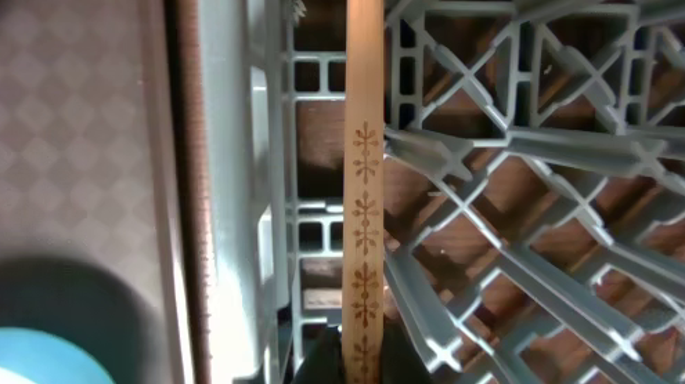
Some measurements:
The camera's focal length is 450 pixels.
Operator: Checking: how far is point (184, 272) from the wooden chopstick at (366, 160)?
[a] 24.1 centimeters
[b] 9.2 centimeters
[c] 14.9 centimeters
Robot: c
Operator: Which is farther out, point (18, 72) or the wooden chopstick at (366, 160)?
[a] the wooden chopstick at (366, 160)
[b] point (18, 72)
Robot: b
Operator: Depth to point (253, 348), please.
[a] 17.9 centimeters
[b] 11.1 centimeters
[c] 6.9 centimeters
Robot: b
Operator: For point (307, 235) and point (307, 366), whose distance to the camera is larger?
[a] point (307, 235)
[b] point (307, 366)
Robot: a
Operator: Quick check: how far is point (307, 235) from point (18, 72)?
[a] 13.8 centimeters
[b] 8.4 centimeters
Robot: a
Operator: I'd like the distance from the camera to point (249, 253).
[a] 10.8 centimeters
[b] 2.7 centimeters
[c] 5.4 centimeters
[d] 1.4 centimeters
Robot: a
